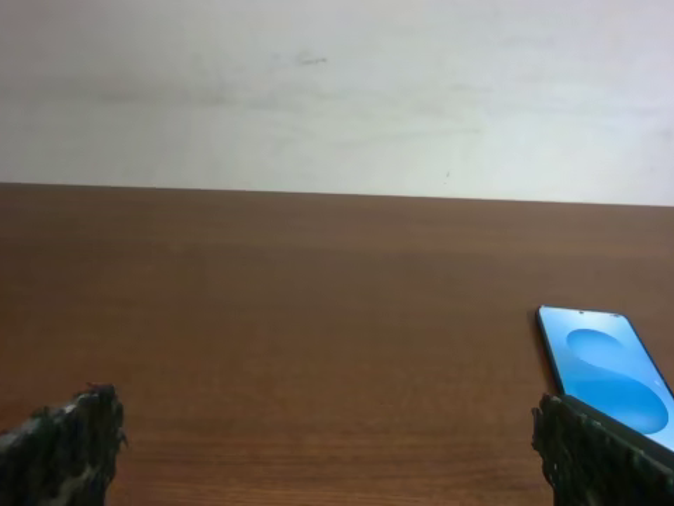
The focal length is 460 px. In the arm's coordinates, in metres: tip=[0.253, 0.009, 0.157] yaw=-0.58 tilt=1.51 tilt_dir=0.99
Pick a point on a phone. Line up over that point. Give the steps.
Phone: at (603, 364)
Spot straight below the gripper: below the image
Error right in the image ≈ 0.204 m
Error up in the image ≈ 0.189 m
Image right, in the arm's axes = (cos(yaw), sin(yaw)) = (cos(-0.58), sin(-0.58)) = (0.836, -0.548)
Image up, in the arm's axes = (-sin(yaw), cos(yaw)) = (0.548, 0.836)
Move = error right · image right + error up · image up = 0.204 · (0.836, -0.548) + 0.189 · (0.548, 0.836) = (0.274, 0.046) m
Target = tip + move = (0.253, 0.009) + (0.274, 0.046) = (0.527, 0.055) m
Distance to move = √(0.274² + 0.046²) = 0.278 m
Lined up already (within 0.02 m)? 0.278 ≥ 0.02, so no
